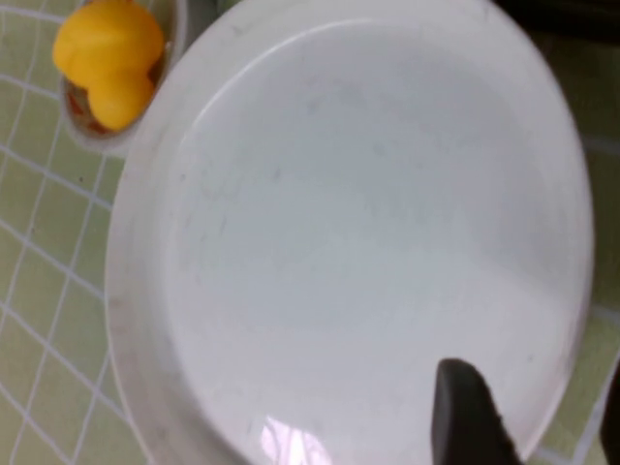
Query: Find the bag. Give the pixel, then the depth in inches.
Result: I can't find the bag in this picture.
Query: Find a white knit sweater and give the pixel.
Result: This image doesn't seem to have a white knit sweater in it.
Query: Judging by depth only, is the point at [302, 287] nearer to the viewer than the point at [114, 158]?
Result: yes
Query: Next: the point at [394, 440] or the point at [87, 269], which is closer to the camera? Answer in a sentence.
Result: The point at [394, 440] is closest.
